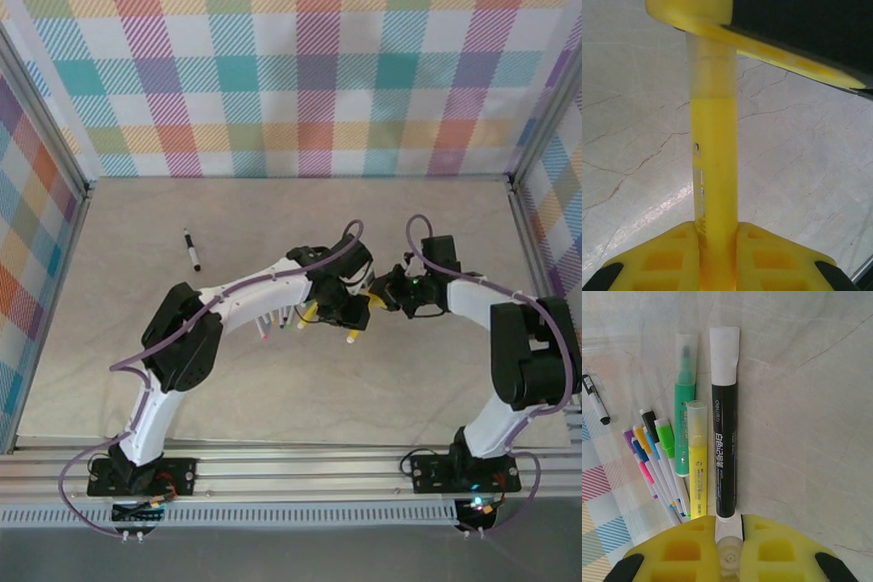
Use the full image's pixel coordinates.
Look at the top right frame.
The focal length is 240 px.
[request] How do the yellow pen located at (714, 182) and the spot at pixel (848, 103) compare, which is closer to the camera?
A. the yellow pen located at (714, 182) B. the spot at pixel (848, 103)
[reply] A. the yellow pen located at (714, 182)
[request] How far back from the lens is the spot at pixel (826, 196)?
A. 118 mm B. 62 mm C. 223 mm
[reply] C. 223 mm
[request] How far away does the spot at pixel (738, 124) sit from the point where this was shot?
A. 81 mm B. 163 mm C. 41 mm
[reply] B. 163 mm
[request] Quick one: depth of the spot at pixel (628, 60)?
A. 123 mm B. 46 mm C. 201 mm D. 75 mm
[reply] A. 123 mm
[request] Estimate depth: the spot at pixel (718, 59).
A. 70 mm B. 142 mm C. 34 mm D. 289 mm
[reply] A. 70 mm
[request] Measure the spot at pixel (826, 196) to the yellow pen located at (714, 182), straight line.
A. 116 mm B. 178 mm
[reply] B. 178 mm
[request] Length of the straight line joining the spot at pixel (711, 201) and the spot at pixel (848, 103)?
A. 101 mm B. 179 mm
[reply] B. 179 mm
